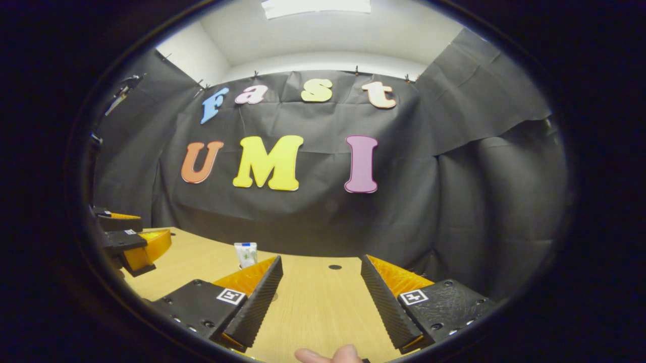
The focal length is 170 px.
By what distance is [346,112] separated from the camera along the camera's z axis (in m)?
0.863

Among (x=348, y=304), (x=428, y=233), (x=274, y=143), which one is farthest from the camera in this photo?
(x=274, y=143)

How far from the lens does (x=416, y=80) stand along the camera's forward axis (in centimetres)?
84.6

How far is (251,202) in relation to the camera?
75.7 cm

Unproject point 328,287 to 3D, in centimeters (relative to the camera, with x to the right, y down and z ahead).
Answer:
(1.2, 37.0, 42.5)

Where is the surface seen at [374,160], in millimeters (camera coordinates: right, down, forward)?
(247, -146, 761)

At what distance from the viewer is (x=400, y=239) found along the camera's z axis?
27.02 inches

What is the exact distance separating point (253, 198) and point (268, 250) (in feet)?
1.014

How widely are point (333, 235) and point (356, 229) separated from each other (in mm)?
115

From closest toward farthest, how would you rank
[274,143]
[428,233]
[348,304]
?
[348,304] → [428,233] → [274,143]

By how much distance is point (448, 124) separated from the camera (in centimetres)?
61.6

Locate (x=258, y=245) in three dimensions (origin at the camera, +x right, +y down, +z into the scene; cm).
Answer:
(-33.7, 34.0, 72.4)

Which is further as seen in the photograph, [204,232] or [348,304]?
[204,232]

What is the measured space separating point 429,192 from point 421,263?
17.04 inches

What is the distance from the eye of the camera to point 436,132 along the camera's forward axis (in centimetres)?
72.4

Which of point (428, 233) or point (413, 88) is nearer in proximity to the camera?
point (428, 233)

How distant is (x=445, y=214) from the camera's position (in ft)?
2.074

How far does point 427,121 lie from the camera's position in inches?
31.28

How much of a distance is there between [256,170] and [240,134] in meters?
0.316

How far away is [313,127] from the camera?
85.0 cm

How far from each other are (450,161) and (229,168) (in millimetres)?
1202

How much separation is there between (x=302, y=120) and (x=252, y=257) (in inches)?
32.99

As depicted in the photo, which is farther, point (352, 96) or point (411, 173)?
point (352, 96)
